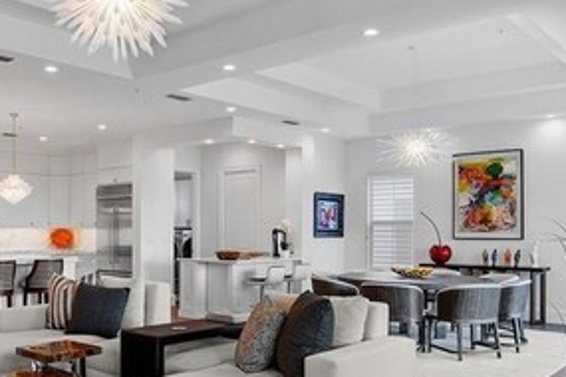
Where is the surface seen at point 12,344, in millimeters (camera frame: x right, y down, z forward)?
(-1995, 1152, 4354)

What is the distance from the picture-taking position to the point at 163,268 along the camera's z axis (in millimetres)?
10151

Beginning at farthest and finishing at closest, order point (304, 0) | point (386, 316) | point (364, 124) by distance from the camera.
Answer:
point (364, 124), point (304, 0), point (386, 316)

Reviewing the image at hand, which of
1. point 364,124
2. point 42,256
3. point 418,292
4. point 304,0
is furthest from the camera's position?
point 364,124

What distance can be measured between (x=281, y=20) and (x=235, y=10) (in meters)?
0.41

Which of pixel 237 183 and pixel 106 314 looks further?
pixel 237 183

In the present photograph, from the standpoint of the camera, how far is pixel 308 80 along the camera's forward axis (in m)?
8.38

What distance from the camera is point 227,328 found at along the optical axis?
4.53 metres

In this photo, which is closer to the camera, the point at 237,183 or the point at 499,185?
the point at 499,185

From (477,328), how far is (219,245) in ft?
17.5

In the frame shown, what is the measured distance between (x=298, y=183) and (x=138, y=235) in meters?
2.73

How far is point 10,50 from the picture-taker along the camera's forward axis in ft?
17.0

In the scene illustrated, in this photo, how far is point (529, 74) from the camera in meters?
8.60

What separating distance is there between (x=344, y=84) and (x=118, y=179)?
421cm

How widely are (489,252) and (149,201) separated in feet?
17.1

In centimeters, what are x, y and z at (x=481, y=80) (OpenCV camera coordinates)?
(262, -143, 903)

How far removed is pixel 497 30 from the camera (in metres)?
7.07

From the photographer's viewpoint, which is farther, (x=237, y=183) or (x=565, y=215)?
(x=237, y=183)

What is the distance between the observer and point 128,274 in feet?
34.2

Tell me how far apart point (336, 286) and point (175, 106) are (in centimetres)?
330

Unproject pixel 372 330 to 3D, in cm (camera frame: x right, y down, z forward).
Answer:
(54, 89, 398)

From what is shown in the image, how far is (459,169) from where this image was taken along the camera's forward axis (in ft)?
32.8

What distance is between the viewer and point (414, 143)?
8.78m
